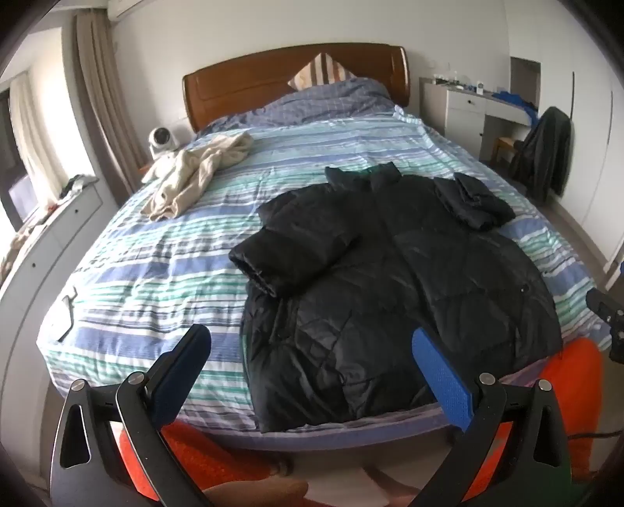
Between the point at (185,267) and the point at (146,204), which is further from where the shot was taken? That's the point at (146,204).
Which lies at the greater depth: the point at (177,141) or the point at (470,106)? It would be the point at (177,141).
Judging by depth only, is the point at (278,95) nearer to the viewer than the point at (479,358)? No.
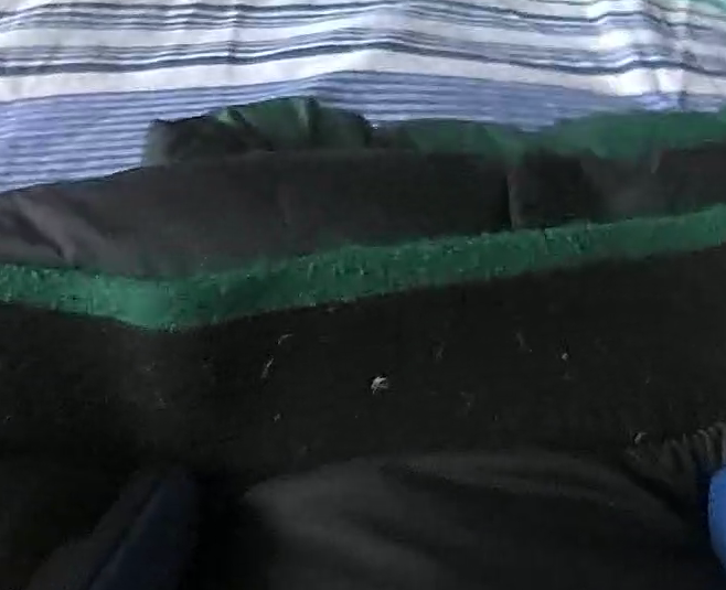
Between the point at (353,34) and the point at (195,139), which is further from where the shot was taken? That's the point at (353,34).
Which lies at the greater depth: the point at (31,542) or the point at (423,97)? It would be the point at (423,97).
Judging by depth only, is the point at (135,10) nearer to the viewer than the point at (38,397)? No.
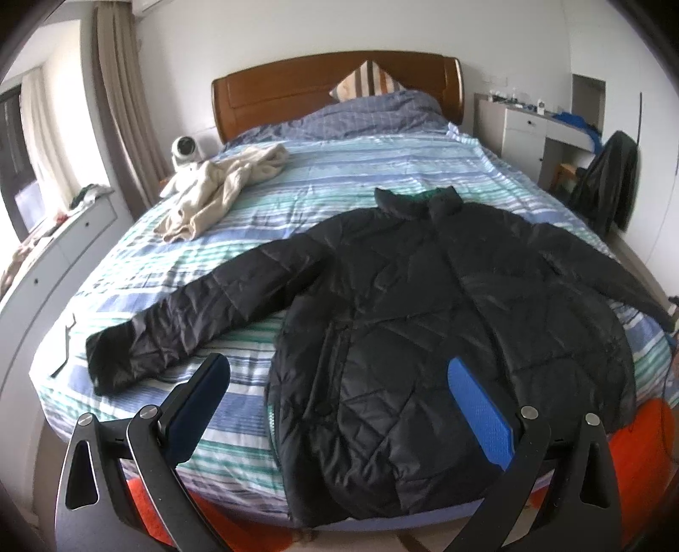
Between the point at (227,458) and the point at (249,77), which is further from where the shot was taken? That's the point at (249,77).
Which lies at the greater depth: the point at (172,249) or the point at (330,116)? It would be the point at (330,116).
Judging by depth only, is the point at (279,132) nearer to the viewer than the point at (310,161)? No.
